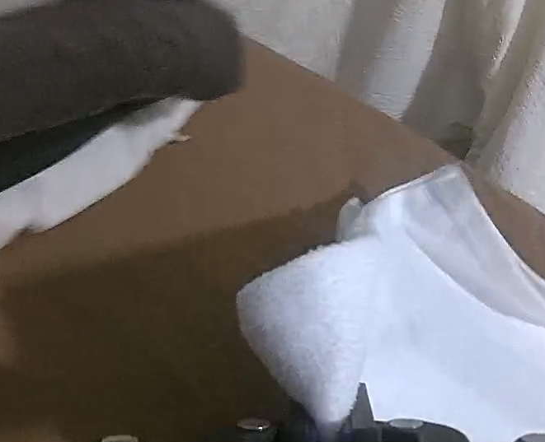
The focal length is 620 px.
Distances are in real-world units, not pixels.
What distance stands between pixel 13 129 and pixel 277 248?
0.620 ft

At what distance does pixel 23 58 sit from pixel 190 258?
0.159m

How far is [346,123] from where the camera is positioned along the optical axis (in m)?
0.556

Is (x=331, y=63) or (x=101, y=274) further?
(x=331, y=63)

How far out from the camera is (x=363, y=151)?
0.524m

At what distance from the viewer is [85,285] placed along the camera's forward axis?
1.012ft

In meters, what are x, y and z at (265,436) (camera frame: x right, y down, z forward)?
(-0.002, 0.037, 0.103)

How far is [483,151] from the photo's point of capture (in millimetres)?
660

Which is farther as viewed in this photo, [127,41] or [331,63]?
[331,63]

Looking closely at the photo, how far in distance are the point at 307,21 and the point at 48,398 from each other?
65.8 centimetres

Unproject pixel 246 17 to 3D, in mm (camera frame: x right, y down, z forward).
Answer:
(-38, -282, 822)

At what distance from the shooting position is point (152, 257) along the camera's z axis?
0.339 meters

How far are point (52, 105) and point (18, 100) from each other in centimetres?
1.9

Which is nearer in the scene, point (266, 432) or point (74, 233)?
point (266, 432)

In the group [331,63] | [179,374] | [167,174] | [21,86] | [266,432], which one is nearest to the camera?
[266,432]

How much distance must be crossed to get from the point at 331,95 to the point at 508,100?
20.5 centimetres

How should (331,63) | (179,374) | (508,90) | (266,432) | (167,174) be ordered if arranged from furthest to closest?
(331,63) > (508,90) > (167,174) > (179,374) > (266,432)

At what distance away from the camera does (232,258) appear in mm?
359

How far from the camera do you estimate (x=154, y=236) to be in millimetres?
353

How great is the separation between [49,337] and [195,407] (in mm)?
77

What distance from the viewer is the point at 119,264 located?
1.074 feet

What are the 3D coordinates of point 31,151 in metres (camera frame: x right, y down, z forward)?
(-0.119, -0.036, 0.287)

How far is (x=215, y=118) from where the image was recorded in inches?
18.69
